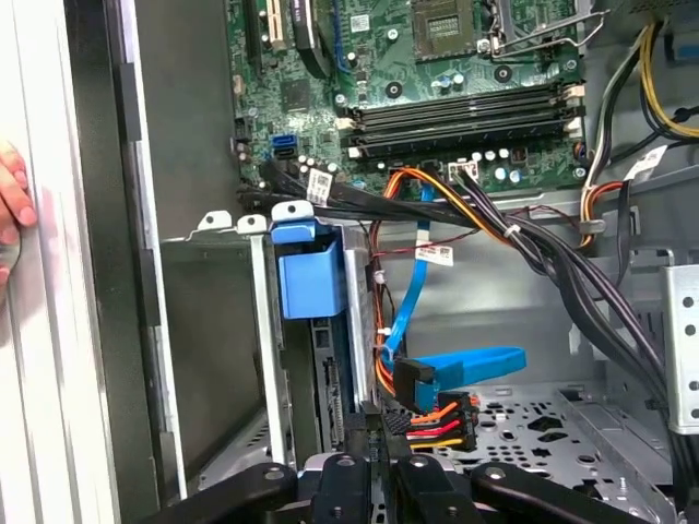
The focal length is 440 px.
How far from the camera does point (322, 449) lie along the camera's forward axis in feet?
0.60

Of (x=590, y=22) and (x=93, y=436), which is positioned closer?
(x=590, y=22)

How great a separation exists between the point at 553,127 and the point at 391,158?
105mm

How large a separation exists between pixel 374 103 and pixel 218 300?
0.575ft

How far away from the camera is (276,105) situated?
1.053 ft

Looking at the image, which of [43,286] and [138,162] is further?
[43,286]

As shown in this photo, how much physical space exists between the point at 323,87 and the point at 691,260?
0.25m

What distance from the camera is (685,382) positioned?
15.3cm

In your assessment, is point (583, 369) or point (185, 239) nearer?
point (185, 239)

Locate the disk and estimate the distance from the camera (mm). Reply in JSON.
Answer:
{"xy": [311, 287], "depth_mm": 178}

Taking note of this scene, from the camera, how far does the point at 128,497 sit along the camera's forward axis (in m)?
0.18

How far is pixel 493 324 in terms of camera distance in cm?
32.0

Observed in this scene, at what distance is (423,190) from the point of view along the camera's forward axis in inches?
10.69

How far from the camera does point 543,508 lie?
0.09 metres

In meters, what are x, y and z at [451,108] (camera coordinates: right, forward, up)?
(0.072, 0.297, 0.109)

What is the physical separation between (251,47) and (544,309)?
0.29 metres

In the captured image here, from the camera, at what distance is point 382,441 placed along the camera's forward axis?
13.8 centimetres

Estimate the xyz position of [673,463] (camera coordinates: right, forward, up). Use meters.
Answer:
(0.135, 0.178, -0.082)
